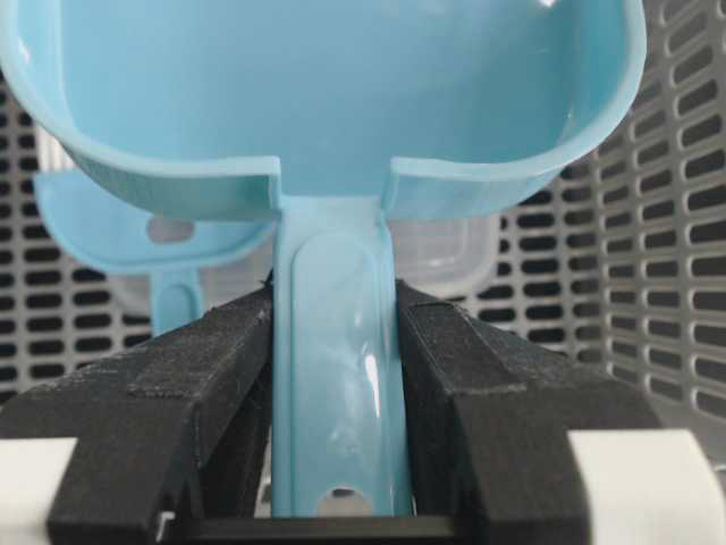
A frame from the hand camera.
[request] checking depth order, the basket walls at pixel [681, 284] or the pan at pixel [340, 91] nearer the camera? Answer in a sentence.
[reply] The nearer to the camera, of the basket walls at pixel [681, 284] and the pan at pixel [340, 91], is the pan.
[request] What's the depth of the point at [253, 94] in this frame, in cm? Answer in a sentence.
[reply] Along the camera's viewing axis, the point at [253, 94] is 18.3 cm out.
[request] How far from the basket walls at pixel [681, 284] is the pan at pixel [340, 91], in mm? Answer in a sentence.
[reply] A straight line from the pan at pixel [340, 91] to the basket walls at pixel [681, 284] would be 240 mm long.
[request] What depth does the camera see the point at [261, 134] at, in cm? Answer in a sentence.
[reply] Looking through the camera, the point at [261, 134] is about 18.3 cm away.
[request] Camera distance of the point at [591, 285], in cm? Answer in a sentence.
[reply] The z-distance from the camera to the point at [591, 285] is 43.3 cm.
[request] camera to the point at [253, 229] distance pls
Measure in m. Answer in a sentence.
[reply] The z-distance from the camera to the point at [253, 229] is 0.363 m.
